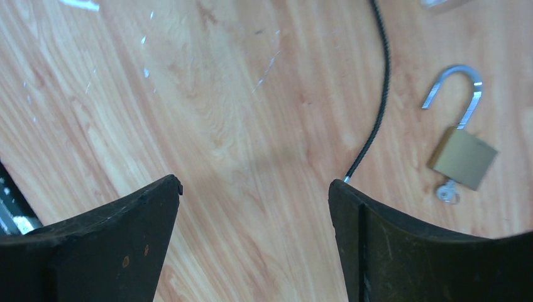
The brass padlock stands 0.015 m high.
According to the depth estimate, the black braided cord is 0.253 m from the camera.
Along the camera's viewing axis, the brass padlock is 0.288 m out.
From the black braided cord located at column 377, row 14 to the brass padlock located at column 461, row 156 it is 0.175 m.
